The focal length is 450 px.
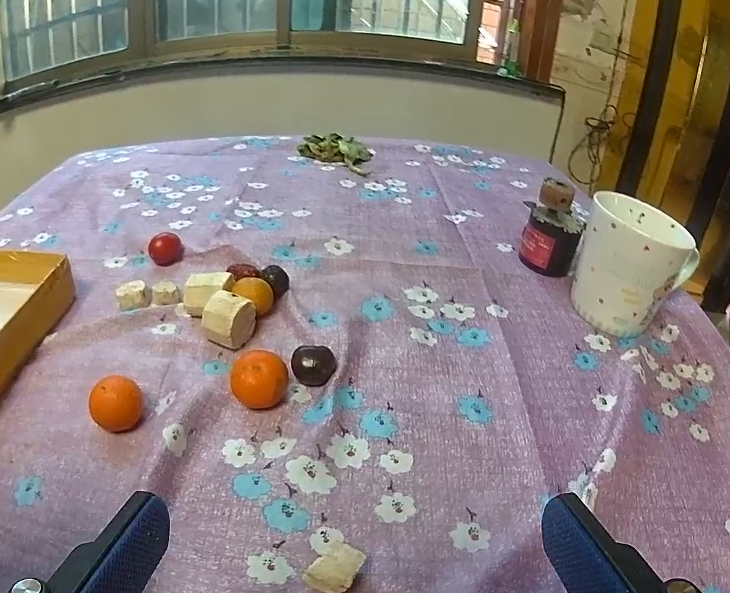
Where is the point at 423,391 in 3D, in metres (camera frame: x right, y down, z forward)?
(0.038, 0.061, 0.284)

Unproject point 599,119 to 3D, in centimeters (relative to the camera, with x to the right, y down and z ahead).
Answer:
(81.1, -64.8, 132.7)

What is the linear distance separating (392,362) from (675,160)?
1.292m

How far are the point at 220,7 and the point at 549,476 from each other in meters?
1.609

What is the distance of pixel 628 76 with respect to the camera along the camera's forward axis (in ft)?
3.996

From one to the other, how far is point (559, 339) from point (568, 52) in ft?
4.396

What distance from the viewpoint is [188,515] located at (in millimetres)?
195

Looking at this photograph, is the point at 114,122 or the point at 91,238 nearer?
the point at 91,238

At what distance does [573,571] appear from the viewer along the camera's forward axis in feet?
0.258

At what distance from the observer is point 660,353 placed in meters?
0.339

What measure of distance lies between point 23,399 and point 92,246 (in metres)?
0.225

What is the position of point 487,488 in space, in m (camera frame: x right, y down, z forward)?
(0.069, 0.104, 0.224)

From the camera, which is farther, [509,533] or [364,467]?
[364,467]

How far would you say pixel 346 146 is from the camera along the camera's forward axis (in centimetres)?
62.6

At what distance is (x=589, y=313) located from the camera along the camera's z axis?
359 mm

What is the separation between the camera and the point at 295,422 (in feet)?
0.833

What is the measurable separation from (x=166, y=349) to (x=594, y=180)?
1.569 meters

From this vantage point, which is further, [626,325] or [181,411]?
[626,325]

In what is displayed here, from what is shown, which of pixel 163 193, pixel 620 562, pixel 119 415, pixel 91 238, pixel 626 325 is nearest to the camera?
pixel 620 562

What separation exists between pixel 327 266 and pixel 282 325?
9.0 cm

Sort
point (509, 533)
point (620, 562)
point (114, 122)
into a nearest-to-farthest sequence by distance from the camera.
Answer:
point (620, 562), point (509, 533), point (114, 122)

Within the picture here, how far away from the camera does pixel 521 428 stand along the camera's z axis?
0.852 feet

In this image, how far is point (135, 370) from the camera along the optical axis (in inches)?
10.84
